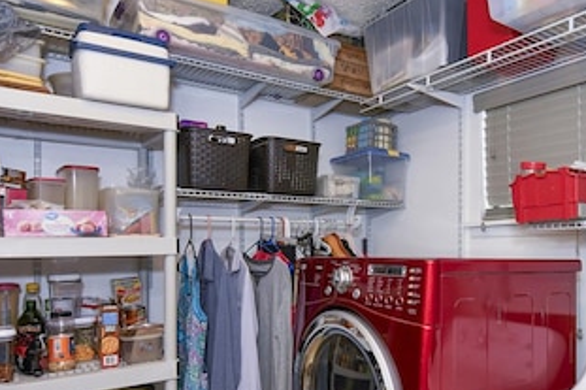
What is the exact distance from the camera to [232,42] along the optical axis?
206 cm

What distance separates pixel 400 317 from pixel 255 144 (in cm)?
128

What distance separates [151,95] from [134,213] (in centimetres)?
44

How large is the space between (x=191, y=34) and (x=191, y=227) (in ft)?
2.78

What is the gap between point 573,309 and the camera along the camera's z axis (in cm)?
155

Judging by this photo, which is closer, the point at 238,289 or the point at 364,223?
the point at 238,289

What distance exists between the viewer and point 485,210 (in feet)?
7.13

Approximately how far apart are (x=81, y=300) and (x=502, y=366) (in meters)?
1.63

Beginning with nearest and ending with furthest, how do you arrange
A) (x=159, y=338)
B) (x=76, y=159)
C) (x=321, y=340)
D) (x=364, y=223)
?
(x=321, y=340), (x=159, y=338), (x=76, y=159), (x=364, y=223)

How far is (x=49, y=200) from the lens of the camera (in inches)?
74.7

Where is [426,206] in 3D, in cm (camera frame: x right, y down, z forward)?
(71, 7, 247)

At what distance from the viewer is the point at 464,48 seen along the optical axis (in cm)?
200

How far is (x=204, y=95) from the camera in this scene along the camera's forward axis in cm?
256

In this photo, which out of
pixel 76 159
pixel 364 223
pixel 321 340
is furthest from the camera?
pixel 364 223

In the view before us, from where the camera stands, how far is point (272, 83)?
226 centimetres

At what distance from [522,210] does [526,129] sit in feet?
1.92

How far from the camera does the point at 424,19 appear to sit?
2.05 m

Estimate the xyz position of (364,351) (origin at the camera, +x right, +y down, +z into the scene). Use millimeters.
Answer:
(213, 457, 1360)

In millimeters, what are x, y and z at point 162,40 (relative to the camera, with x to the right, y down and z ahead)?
(-448, -543, 1917)

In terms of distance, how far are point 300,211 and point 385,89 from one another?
2.73 ft

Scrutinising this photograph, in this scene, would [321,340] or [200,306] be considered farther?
[200,306]

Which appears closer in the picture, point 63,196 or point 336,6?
point 63,196

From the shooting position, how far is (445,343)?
1208 millimetres
